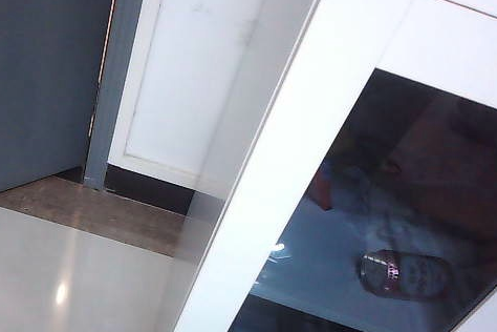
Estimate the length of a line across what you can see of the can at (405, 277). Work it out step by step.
True span: about 6.8 cm
Opposite edges: (403, 300), (408, 253)
Span in the image = sqrt((408 - 403)^2 + (300 - 253)^2) = 47 px
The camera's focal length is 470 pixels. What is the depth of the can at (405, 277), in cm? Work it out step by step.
Depth = focal length * true span / span in the image = 470 * 6.8 / 47 = 68.0 cm
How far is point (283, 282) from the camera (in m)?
0.649
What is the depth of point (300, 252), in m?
0.704
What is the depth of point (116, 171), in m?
1.370
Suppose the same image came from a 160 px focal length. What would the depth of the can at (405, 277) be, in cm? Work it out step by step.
Depth = focal length * true span / span in the image = 160 * 6.8 / 47 = 23.1 cm
